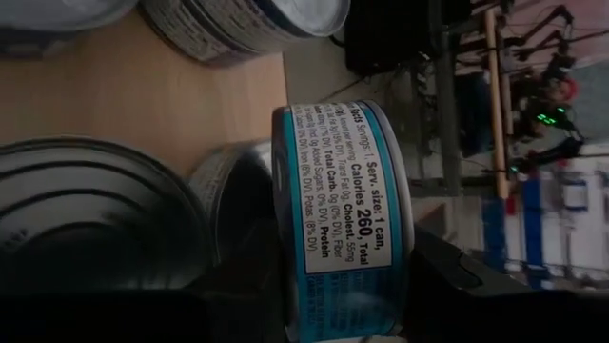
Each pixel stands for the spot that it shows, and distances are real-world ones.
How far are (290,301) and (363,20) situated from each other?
2.125 meters

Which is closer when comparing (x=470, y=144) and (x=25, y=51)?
(x=25, y=51)

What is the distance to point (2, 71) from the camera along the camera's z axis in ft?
0.331

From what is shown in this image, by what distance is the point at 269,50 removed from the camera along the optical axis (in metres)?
0.146

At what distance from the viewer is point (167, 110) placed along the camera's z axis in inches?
5.73

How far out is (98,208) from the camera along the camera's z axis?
0.095m

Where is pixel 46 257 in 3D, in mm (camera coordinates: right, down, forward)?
(-72, 23, 84)

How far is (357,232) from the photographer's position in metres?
0.077

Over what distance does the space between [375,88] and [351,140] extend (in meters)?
2.310

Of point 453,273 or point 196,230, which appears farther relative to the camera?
point 196,230

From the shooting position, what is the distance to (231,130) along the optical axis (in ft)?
0.578

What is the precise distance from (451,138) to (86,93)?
2.361 metres

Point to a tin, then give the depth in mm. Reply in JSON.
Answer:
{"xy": [334, 219], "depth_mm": 77}

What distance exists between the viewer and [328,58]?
1.843m

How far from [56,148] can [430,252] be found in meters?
0.105

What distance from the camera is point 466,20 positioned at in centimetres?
223.9

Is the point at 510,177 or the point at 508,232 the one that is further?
the point at 508,232

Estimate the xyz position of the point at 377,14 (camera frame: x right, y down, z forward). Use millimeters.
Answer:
(435, -969, 1885)
